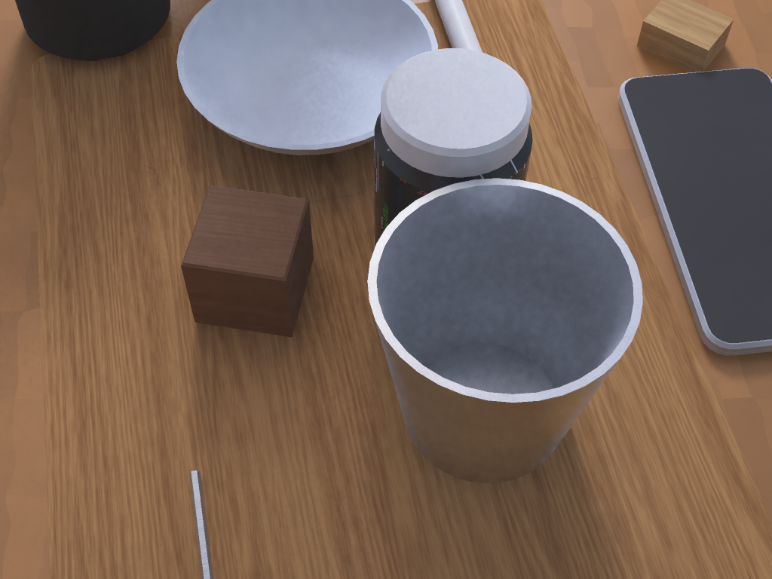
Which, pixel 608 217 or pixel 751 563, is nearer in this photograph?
pixel 751 563

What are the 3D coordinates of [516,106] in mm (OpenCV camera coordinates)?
(47, -66, 398)

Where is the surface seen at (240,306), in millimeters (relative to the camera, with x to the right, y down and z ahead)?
(-59, 7, 444)

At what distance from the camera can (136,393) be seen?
0.442m

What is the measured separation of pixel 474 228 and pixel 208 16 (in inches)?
8.13

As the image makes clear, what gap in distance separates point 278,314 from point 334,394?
40 mm

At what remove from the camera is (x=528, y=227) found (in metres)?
0.403

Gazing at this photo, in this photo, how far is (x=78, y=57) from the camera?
543mm

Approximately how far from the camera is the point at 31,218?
0.494m

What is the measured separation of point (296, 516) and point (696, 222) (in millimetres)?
218

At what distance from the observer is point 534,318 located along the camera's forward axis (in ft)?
1.419

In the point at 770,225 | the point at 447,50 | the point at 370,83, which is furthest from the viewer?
the point at 370,83

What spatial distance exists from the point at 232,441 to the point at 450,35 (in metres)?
0.242

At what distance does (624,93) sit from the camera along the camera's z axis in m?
0.531

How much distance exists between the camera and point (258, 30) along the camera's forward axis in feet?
1.806

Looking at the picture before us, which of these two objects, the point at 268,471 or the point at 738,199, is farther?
the point at 738,199

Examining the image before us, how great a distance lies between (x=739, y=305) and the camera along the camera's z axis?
1.505 feet
